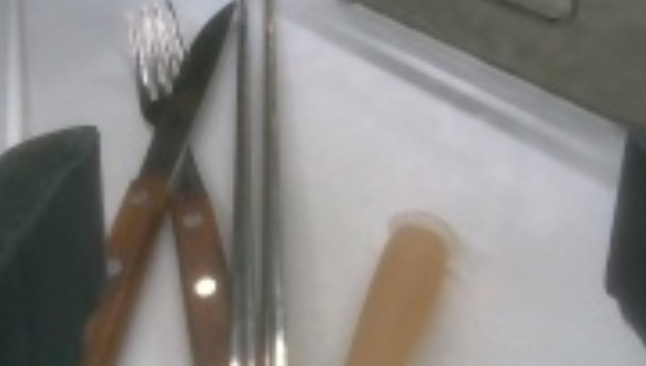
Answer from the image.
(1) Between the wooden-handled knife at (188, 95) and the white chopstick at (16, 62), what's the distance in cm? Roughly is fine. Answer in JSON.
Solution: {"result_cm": 9}
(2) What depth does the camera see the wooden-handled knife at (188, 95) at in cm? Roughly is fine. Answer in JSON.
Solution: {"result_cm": 29}
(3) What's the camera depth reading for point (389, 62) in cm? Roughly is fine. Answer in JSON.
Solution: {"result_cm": 30}
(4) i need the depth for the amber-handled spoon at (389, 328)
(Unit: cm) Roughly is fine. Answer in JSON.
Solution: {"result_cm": 21}
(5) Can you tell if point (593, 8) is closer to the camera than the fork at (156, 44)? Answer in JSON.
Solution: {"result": true}
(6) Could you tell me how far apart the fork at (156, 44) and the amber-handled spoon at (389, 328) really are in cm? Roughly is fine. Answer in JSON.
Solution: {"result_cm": 17}
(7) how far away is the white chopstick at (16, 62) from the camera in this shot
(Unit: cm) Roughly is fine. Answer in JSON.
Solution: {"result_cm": 33}
